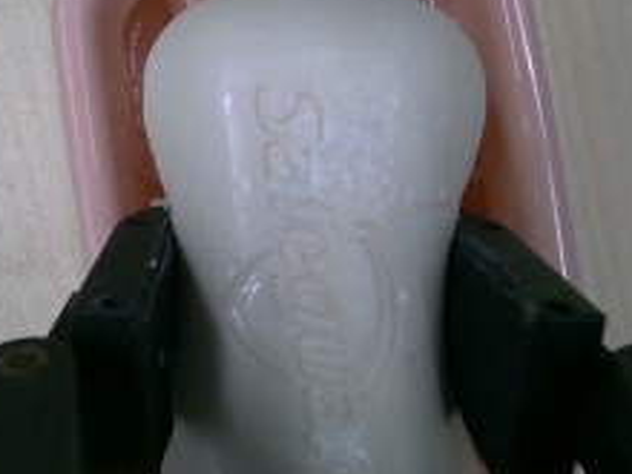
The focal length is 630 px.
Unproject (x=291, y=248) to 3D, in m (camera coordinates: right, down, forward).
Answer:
(-0.003, 0.001, 0.069)

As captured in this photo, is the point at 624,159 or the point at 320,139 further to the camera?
the point at 624,159

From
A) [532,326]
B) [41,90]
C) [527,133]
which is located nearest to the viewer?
[532,326]

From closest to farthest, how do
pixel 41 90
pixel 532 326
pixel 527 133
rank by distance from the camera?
1. pixel 532 326
2. pixel 527 133
3. pixel 41 90

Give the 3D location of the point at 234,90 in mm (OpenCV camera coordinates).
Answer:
(-9, -17, 70)

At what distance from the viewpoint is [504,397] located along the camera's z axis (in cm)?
7.0

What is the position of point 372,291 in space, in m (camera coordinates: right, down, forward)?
(0.006, 0.006, 0.070)

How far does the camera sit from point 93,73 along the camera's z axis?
0.105 metres

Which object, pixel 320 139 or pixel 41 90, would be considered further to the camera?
pixel 41 90

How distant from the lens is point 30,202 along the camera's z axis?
0.448 ft

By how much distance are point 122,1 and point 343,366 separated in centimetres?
7.7

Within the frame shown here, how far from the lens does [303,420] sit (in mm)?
68

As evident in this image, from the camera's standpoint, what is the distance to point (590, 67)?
147mm

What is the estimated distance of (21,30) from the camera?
0.441 ft

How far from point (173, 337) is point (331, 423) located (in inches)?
0.86

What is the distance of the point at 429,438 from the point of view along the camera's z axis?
0.074 meters

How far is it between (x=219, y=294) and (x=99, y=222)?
0.046m

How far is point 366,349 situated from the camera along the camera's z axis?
0.228 ft

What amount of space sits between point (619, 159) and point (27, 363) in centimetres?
13.6

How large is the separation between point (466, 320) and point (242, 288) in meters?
0.027

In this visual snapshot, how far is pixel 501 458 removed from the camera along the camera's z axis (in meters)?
0.071

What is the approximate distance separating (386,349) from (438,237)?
0.015m

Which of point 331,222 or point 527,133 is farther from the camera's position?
point 527,133
